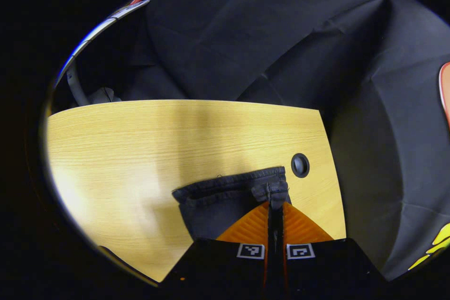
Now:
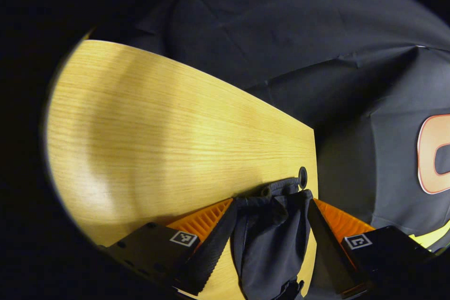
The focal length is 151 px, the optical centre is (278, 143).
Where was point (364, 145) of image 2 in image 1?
[376, 115]
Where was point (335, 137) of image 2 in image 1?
[342, 112]
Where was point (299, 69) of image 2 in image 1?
[285, 54]
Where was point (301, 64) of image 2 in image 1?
[285, 48]
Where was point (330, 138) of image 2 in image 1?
[338, 115]
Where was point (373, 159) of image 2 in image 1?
[391, 131]
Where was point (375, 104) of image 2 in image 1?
[373, 64]
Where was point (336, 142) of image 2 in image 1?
[344, 118]
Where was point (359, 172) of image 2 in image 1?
[379, 149]
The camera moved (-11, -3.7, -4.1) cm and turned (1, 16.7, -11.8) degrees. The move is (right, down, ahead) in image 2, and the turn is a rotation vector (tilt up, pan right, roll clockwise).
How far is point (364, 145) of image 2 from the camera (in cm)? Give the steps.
Same point in image 1: (376, 115)
Lens distortion: too large to triangulate
Depth ≈ 40.4 cm
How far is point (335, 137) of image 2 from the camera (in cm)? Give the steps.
Same point in image 1: (342, 112)
Lens distortion: too large to triangulate
Depth ≈ 47.1 cm
